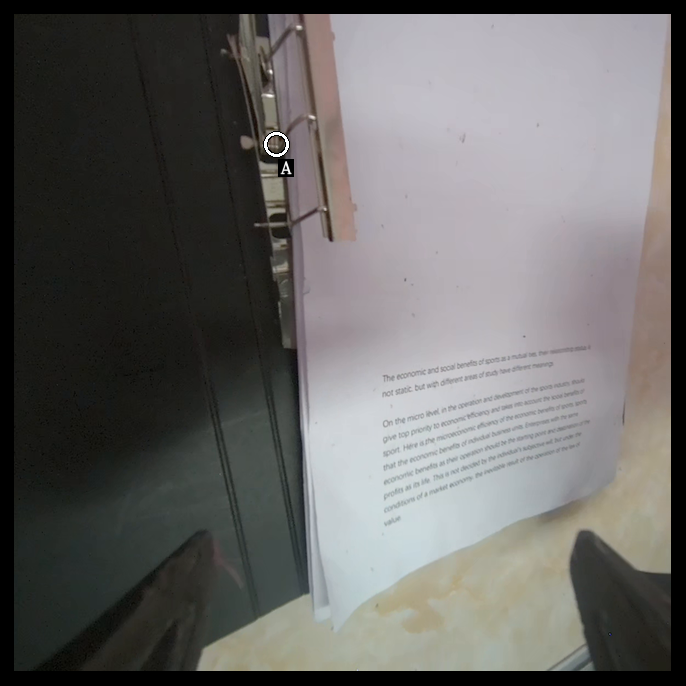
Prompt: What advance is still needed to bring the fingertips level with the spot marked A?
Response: 7.8 cm

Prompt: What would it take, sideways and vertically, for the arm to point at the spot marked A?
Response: 3.7 cm to the left, then 8.8 cm up

